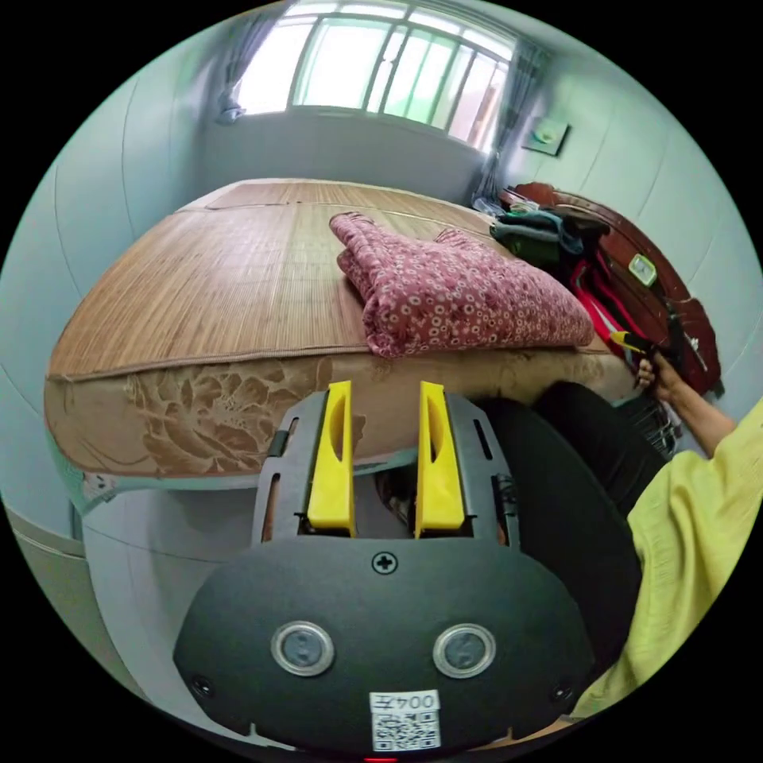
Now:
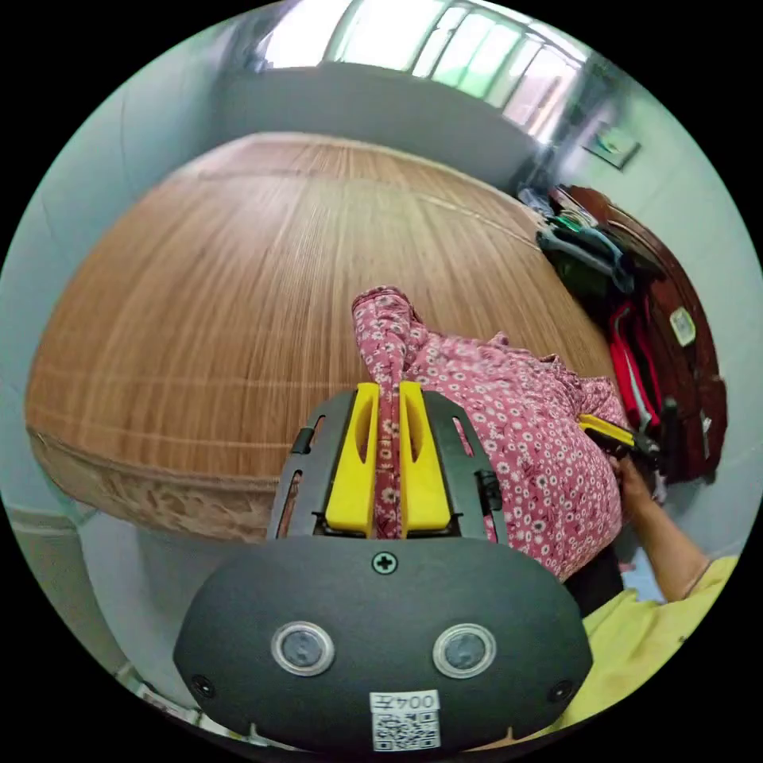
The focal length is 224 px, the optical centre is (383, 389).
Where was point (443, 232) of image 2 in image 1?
[408, 231]
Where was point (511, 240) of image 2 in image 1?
[467, 235]
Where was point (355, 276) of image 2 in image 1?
hidden
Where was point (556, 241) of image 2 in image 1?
[505, 226]
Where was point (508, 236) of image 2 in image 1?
[464, 232]
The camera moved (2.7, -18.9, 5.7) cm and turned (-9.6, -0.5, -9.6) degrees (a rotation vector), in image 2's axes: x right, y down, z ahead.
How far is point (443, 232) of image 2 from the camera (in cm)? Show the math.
In image 1: (408, 231)
Lens distortion: too large to triangulate
Depth ≈ 46.4 cm
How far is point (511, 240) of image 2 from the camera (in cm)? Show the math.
In image 1: (467, 235)
Lens distortion: too large to triangulate
Depth ≈ 60.7 cm
